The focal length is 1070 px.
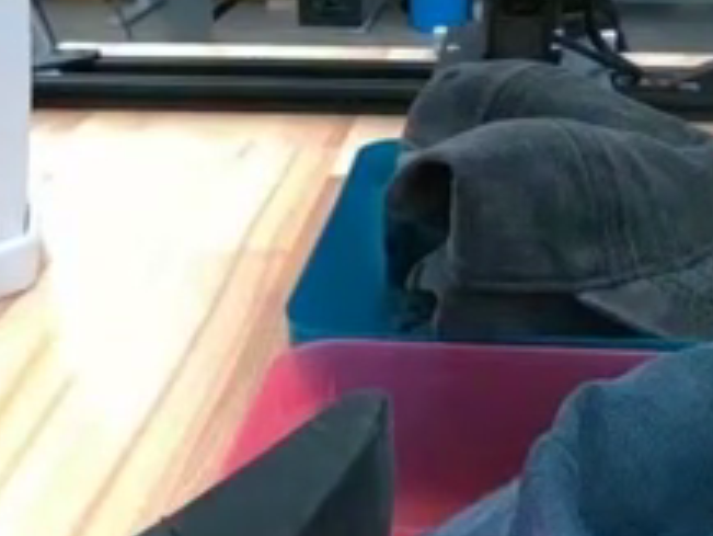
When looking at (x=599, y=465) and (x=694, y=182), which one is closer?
(x=599, y=465)

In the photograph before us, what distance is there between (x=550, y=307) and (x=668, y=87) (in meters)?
0.476

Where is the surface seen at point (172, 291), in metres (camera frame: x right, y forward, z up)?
(-0.089, 0.545, -0.011)

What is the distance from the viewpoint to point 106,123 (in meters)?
0.791

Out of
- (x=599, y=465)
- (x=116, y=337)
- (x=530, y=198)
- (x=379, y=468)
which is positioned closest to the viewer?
(x=379, y=468)

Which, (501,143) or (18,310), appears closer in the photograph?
(501,143)

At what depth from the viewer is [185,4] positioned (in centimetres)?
260.5

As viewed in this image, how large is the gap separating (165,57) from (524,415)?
61.5cm

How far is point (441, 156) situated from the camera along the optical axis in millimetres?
338

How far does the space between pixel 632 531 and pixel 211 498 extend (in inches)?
7.86

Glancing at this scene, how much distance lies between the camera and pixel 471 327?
0.348m

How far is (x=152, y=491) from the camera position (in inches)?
15.95

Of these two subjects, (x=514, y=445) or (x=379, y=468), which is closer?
(x=379, y=468)

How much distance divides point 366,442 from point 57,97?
77.7 centimetres

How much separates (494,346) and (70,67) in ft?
1.998

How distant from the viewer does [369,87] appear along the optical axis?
80.0 centimetres

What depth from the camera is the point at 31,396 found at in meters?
0.466

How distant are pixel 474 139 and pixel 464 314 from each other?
0.186 ft

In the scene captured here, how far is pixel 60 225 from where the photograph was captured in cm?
62.8

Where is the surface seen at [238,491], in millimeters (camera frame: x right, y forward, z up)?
(-9, 82, -17)

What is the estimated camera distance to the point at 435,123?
0.439 metres

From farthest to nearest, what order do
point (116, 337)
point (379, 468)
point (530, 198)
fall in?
point (116, 337)
point (530, 198)
point (379, 468)

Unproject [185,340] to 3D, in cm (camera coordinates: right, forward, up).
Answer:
(-7.5, 50.0, -3.3)
